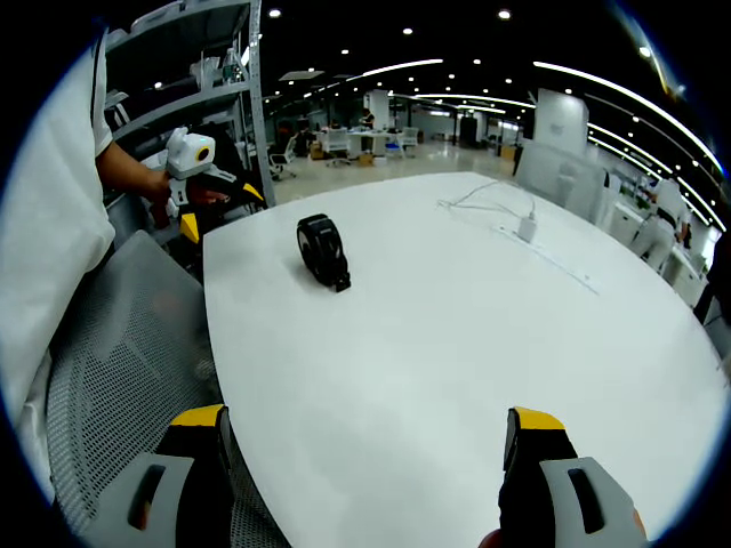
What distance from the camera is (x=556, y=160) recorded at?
71.2cm

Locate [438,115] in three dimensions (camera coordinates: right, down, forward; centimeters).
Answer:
(162.4, -404.2, 438.4)

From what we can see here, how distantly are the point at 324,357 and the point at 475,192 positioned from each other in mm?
631

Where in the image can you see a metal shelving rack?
(194, 81)

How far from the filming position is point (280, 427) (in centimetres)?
18.0

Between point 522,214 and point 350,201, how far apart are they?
17.78 inches

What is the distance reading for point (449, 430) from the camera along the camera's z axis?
0.573 feet

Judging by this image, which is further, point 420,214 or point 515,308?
point 420,214

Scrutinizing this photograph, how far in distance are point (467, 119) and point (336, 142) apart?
3269 mm

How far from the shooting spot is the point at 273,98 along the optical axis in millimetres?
3747

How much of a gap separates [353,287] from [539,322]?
10.01 inches

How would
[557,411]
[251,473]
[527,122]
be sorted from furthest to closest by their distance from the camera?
[527,122] → [557,411] → [251,473]

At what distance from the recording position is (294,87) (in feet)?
12.324

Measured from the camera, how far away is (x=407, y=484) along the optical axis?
142 mm

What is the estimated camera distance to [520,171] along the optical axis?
0.889 meters

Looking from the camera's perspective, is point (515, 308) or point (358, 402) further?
point (515, 308)

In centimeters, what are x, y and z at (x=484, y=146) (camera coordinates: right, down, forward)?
(270.0, -331.6, 440.9)

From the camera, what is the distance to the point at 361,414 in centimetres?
19.1
